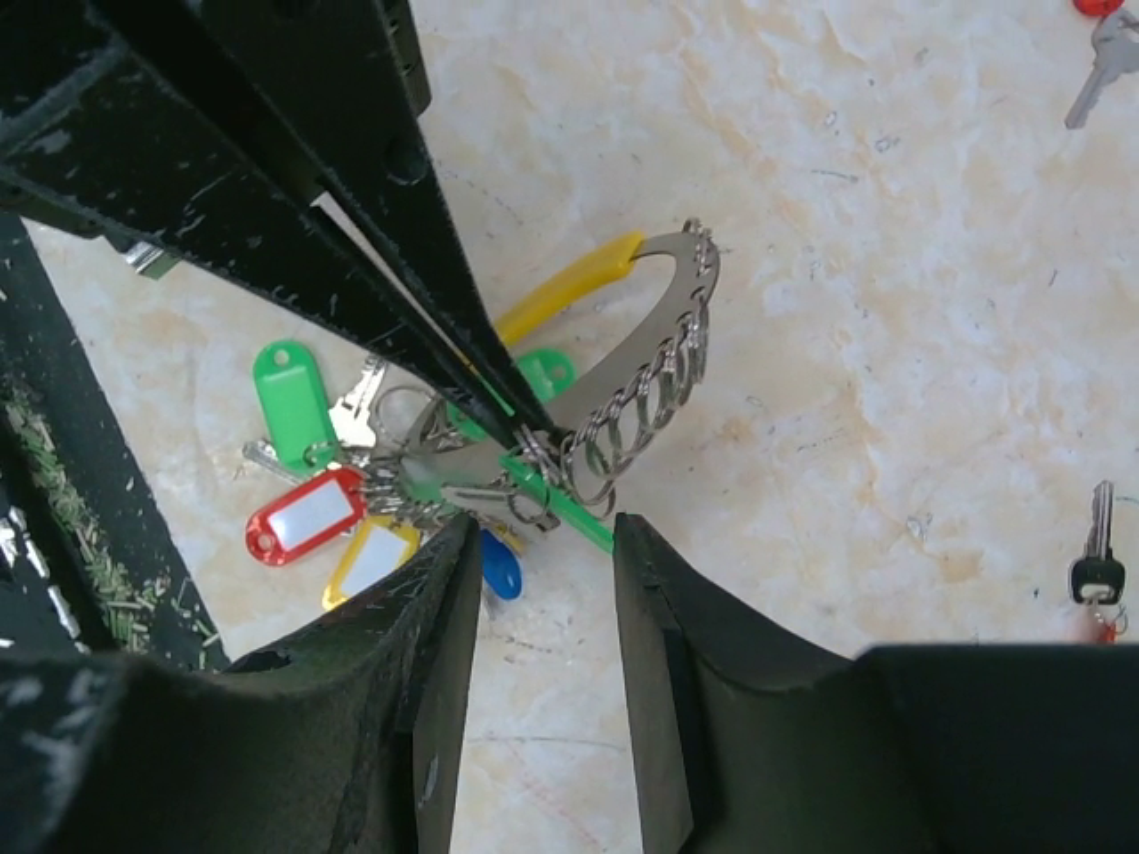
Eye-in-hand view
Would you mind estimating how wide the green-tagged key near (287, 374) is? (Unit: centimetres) 2.3 centimeters
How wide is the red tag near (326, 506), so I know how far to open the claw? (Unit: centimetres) 2.3 centimeters
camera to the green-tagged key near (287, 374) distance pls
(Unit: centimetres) 24.9 centimeters
